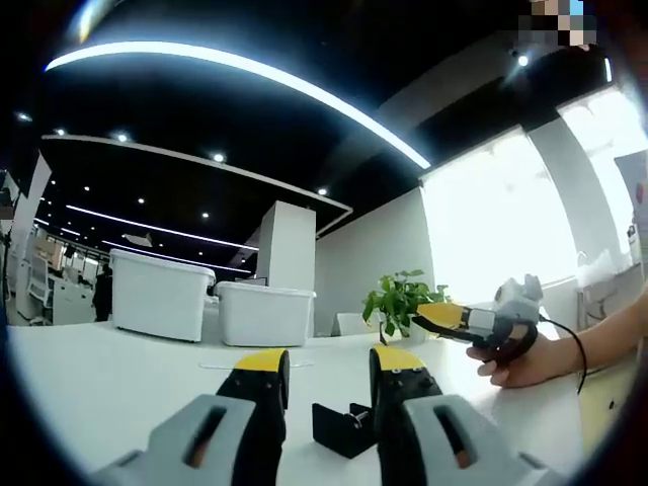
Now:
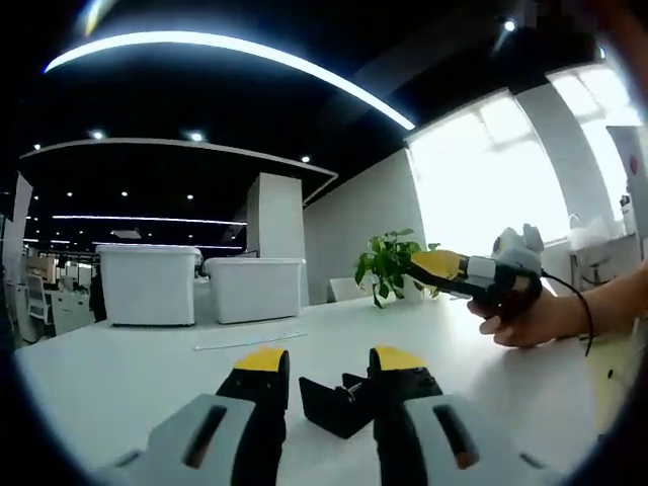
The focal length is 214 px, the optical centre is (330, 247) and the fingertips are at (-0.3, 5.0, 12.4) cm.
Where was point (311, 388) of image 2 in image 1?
[321, 413]
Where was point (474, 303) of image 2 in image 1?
[473, 348]
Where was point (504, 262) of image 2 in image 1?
[503, 313]
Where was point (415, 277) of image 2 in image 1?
[420, 325]
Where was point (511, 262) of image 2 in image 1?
[510, 313]
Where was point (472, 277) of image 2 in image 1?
[472, 328]
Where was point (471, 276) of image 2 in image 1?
[471, 327]
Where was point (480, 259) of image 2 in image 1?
[481, 312]
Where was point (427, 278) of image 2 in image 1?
[431, 327]
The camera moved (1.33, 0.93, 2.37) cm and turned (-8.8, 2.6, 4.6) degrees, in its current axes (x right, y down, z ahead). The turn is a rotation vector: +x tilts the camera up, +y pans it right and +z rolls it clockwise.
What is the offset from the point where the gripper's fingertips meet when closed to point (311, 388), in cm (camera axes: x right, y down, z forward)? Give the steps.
Match in image 1: (321, 413)
Lens distortion: too large to triangulate
Depth by eye ≈ 13.9 cm
Right of the camera ≈ -1.5 cm
Down from the camera ≈ 10.9 cm
From the fingertips = (right, down, depth) - fingertips = (-1.5, 10.9, 13.9) - (-0.3, 5.0, 12.4) = (-1.2, 5.9, 1.5) cm
Is that point where the fingertips would close? no
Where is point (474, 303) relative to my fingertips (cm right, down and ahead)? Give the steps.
Match in image 1: (473, 348)
Lens distortion: too large to triangulate
Depth by eye ≈ 22.0 cm
Right of the camera ≈ 18.3 cm
Down from the camera ≈ 7.1 cm
From the fingertips = (right, down, depth) - fingertips = (18.3, 7.1, 22.0) - (-0.3, 5.0, 12.4) = (18.6, 2.1, 9.6) cm
Is that point where the fingertips would close? no
